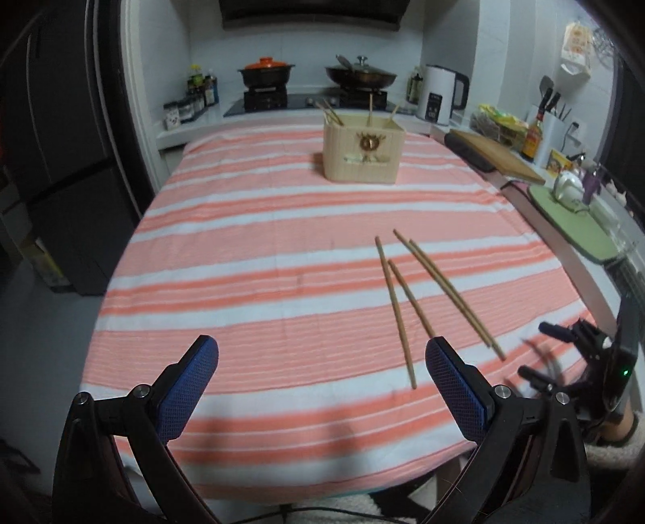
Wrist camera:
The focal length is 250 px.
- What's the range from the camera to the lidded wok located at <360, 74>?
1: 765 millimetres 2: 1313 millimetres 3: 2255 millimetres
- 1: 765 millimetres
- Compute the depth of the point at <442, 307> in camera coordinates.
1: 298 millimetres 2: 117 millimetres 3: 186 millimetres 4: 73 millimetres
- 1: 298 millimetres
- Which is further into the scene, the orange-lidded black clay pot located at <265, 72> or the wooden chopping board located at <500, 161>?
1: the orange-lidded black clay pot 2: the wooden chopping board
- 1: the orange-lidded black clay pot
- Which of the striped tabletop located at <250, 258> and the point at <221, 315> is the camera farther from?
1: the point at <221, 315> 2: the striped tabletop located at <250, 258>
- 2: the striped tabletop located at <250, 258>
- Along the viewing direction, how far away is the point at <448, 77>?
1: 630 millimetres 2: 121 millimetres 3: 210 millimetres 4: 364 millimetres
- 1: 630 millimetres
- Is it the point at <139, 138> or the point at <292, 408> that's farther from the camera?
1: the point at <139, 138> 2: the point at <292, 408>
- 1: the point at <139, 138>
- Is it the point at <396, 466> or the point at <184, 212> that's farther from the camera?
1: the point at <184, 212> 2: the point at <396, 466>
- 1: the point at <184, 212>
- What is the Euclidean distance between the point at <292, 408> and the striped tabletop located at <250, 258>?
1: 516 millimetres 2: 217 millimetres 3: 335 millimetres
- 2: 217 millimetres
